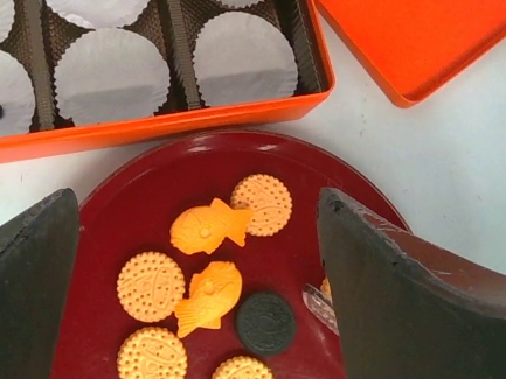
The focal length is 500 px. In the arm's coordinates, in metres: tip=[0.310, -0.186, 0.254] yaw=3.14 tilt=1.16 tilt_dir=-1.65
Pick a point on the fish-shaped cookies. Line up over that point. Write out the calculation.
Fish-shaped cookies: at (209, 226)
Where the gripper would land: (145, 250)
Offset right in the picture ≈ 0.045 m
Offset up in the picture ≈ 0.016 m
Picture right, in the arm's axes = (cos(yaw), sin(yaw)) = (cos(3.14), sin(3.14)) = (-1.000, 0.002)
Picture up, in the arm's axes = (-sin(yaw), cos(yaw)) = (-0.002, -1.000)
Move = offset right × picture right + offset up × picture up = 0.045 × (-1.000, 0.002) + 0.016 × (-0.002, -1.000) = (-0.045, -0.016) m
Goal = tip + move = (0.310, -0.186) + (-0.045, -0.016) = (0.265, -0.202) m
Length of the move = √((-0.045)² + (-0.016)²) = 0.048 m
Lined up before the move (within 0.02 m)? 0.048 ≥ 0.02, so no
